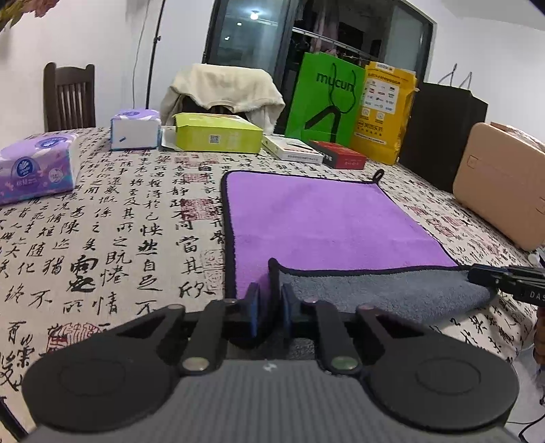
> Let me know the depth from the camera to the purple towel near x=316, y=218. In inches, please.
11.5 in
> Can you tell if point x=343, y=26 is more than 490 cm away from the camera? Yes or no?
No
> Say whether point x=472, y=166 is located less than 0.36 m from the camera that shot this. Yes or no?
No
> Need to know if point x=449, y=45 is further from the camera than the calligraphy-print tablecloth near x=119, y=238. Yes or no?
Yes
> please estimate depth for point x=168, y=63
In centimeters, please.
140.0 cm
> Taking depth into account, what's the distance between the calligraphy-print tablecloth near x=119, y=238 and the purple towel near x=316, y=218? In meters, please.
0.212 m
